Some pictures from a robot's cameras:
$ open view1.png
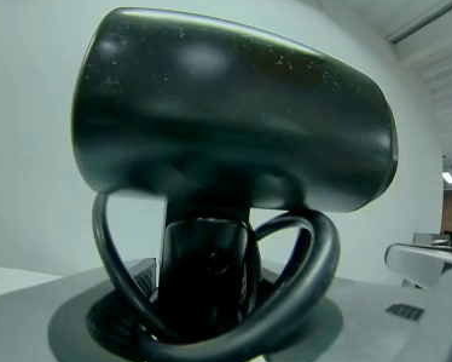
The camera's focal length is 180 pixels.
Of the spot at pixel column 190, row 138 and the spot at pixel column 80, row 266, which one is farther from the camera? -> the spot at pixel column 80, row 266
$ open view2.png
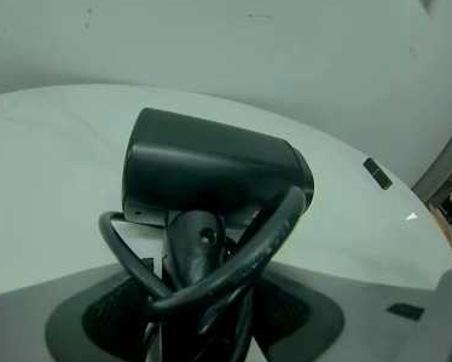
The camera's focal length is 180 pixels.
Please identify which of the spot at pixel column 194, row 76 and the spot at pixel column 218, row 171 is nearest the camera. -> the spot at pixel column 218, row 171
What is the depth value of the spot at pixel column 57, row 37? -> 8.0 inches
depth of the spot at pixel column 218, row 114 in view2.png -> 13.3 inches
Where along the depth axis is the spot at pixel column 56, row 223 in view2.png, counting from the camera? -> 4.7 inches
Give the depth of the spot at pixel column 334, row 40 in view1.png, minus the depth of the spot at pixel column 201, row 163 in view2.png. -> 27.6 inches
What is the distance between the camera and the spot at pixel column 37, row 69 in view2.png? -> 9.0 inches
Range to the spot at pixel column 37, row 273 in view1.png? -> 13.3 inches
